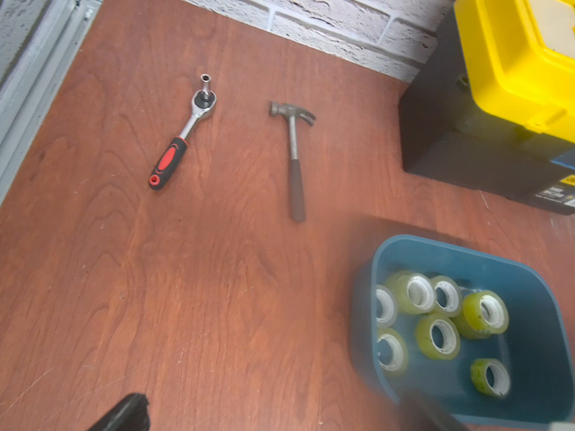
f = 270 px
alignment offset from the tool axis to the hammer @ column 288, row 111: 1.7 centimeters right and 7.6 centimeters up
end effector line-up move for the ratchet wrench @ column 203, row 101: 9.6 centimeters left and 8.8 centimeters up
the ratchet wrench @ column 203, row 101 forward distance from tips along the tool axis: 33.4 centimeters
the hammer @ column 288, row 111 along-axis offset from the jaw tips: 36.0 centimeters
